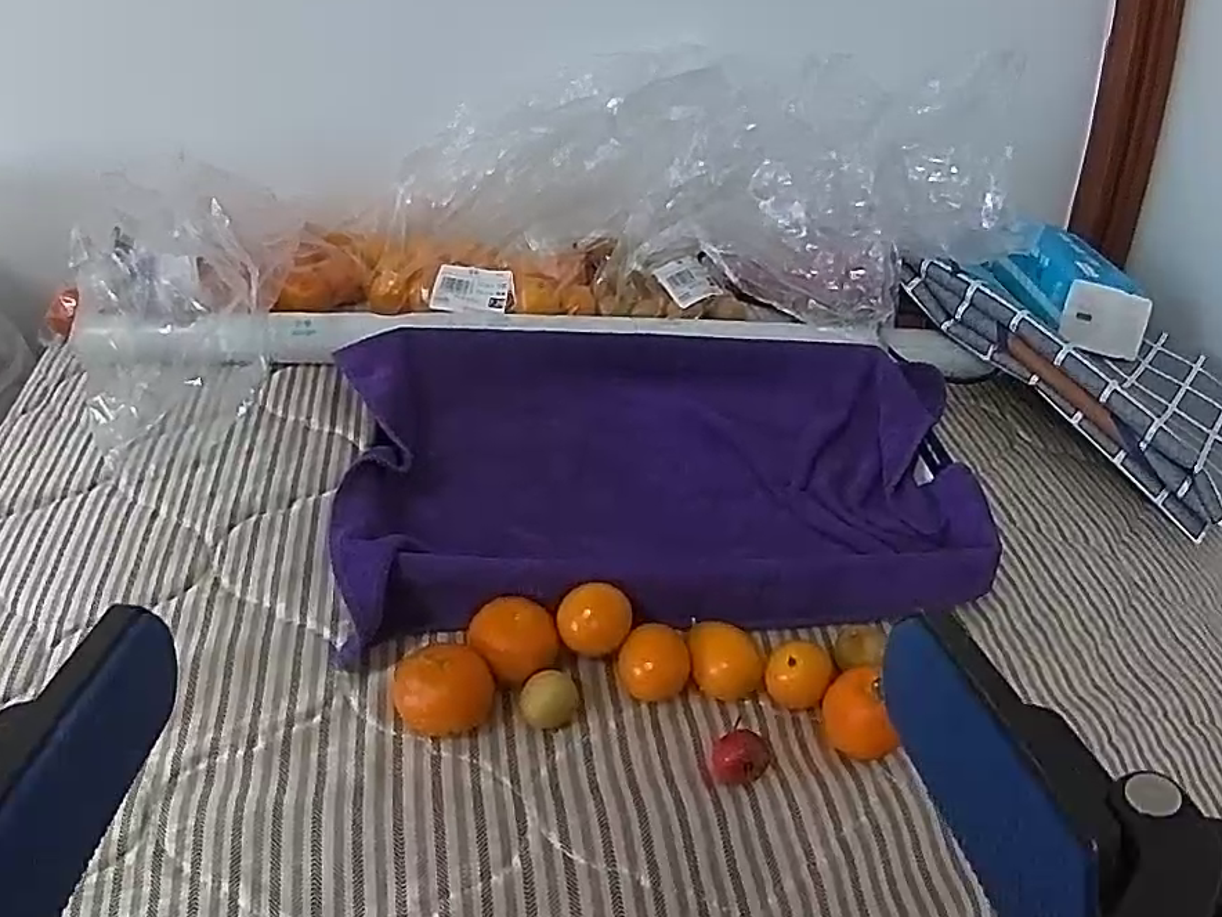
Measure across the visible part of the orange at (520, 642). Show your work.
Real span ≈ 3.7 cm
Edge pixels: (487, 603), (542, 669)
Apparent span = √((542 − 487)² + (669 − 603)²) = 86 px
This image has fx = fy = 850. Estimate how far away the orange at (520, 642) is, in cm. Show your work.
Distance = focal length × real span ÷ apparent span = 850 × 3.7 ÷ 86 = 36.6 cm
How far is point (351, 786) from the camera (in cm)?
30.9
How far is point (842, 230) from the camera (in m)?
0.58
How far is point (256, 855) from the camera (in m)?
0.28
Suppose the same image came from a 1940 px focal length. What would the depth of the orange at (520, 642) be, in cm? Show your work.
Distance = focal length × real span ÷ apparent span = 1940 × 3.7 ÷ 86 = 83.5 cm
